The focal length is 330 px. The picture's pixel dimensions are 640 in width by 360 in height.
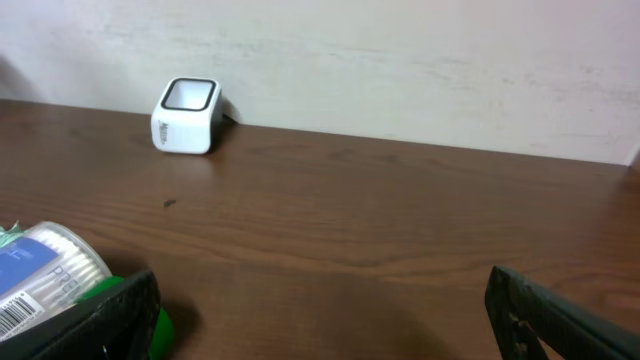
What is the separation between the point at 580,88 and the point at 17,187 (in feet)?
2.766

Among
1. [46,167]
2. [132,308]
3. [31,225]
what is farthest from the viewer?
[46,167]

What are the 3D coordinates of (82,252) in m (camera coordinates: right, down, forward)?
(-0.167, 0.053, 0.229)

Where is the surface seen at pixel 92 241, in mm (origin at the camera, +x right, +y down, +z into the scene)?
(-230, 65, 330)

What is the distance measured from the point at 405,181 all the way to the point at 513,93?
10.40 inches

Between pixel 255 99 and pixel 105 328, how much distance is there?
1.836 ft

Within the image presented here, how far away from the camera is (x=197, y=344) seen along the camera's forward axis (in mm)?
247

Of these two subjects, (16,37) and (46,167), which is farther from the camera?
(16,37)

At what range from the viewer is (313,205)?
41.5 cm

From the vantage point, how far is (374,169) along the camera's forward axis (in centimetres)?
51.0

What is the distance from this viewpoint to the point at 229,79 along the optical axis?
22.94 inches

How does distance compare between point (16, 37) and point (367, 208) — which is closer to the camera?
point (367, 208)

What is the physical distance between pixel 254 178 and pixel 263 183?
0.77 inches

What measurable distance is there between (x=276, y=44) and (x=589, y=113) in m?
0.557

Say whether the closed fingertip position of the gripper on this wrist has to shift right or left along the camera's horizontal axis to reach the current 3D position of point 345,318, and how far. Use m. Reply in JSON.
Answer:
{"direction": "right", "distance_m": 0.025}

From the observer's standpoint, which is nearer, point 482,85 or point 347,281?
point 347,281

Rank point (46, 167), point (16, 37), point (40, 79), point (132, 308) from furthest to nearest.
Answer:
point (40, 79)
point (16, 37)
point (46, 167)
point (132, 308)

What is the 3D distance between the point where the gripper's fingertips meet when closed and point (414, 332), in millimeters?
216

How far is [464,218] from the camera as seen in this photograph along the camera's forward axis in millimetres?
418

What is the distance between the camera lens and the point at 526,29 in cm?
50.3

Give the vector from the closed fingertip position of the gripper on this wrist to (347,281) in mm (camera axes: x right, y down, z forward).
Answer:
(30, 65, 218)

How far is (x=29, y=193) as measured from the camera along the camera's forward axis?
1.270ft

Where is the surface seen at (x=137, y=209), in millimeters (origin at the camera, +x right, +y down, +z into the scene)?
(-211, 36, 380)

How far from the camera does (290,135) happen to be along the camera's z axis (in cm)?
59.8

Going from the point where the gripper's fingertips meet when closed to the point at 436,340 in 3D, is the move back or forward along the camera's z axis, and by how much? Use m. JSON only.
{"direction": "forward", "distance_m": 0.171}

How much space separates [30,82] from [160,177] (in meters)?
0.422

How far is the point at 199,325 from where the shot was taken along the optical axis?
261 millimetres
